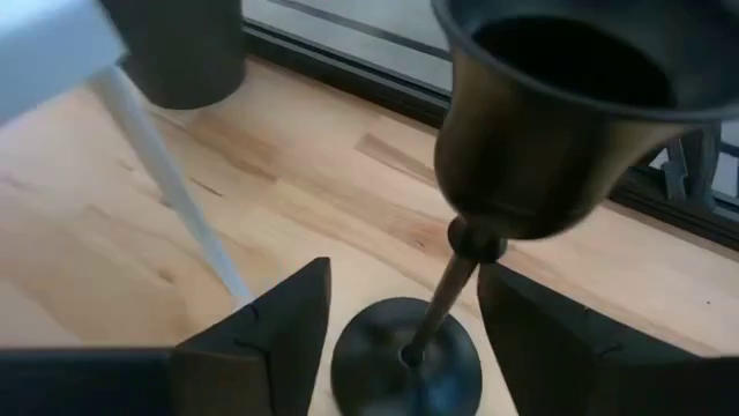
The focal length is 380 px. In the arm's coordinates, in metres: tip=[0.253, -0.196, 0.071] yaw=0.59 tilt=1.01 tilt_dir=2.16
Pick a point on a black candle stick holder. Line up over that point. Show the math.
Black candle stick holder: at (456, 277)
Spot straight below the gripper: (408, 274)
Gap right in the image ≈ 0.008 m
Gap up in the image ≈ -0.013 m
Image right, in the arm's axes = (cos(yaw), sin(yaw)) = (cos(0.59), sin(0.59)) = (0.831, 0.556)
Image up, in the arm's axes = (-sin(yaw), cos(yaw)) = (-0.556, 0.831)
Move = gap right × image right + gap up × image up = 0.008 × (0.831, 0.556) + (-0.013) × (-0.556, 0.831) = (0.014, -0.006) m
New position = tip + move = (0.253, -0.196) + (0.014, -0.006) = (0.267, -0.202) m
Distance to move = √(0.014² + (-0.006)²) = 0.015 m
Lined up already (within 0.02 m)? 0.015 < 0.02, so yes
